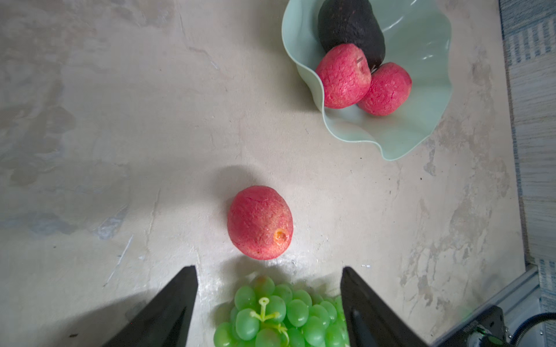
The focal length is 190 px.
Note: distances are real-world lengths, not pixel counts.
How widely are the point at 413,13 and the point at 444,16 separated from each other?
3.2 cm

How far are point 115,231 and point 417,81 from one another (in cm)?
35.6

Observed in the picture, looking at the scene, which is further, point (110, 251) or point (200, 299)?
point (200, 299)

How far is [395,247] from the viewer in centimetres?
27.6

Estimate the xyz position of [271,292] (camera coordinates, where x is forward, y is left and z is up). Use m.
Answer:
(0.168, -0.003, -0.101)

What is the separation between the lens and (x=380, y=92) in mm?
213

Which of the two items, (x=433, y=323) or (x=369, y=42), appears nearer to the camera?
(x=369, y=42)

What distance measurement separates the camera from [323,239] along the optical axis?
230 millimetres

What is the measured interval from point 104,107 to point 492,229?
63.8 centimetres

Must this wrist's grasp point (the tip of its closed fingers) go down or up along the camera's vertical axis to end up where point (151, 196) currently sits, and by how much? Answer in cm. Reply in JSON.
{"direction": "up", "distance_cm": 2.8}

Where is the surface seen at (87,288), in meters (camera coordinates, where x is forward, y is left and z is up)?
(0.147, 0.137, -0.086)

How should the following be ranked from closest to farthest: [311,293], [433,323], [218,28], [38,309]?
1. [38,309]
2. [218,28]
3. [311,293]
4. [433,323]

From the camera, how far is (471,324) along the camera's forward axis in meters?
0.332

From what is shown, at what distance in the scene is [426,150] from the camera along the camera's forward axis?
31.3 cm

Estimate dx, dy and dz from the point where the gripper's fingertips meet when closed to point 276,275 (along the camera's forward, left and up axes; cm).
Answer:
(11.2, -1.0, -5.6)

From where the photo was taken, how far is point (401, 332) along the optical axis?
0.058 metres

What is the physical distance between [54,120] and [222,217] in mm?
145

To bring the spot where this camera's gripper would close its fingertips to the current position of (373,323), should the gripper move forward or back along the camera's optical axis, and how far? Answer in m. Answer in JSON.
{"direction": "back", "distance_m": 0.027}

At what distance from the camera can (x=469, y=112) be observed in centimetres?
36.8

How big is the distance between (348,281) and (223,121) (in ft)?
0.523

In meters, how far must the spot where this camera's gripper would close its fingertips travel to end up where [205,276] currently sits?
0.111

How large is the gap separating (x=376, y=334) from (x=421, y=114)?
0.248 m

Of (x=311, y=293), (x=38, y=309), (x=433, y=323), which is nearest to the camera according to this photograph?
(x=38, y=309)

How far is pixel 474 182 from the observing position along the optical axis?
365mm

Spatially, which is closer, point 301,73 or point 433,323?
point 301,73

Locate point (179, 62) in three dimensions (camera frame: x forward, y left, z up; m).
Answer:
(0.178, 0.081, 0.090)

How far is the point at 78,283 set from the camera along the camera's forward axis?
146 mm
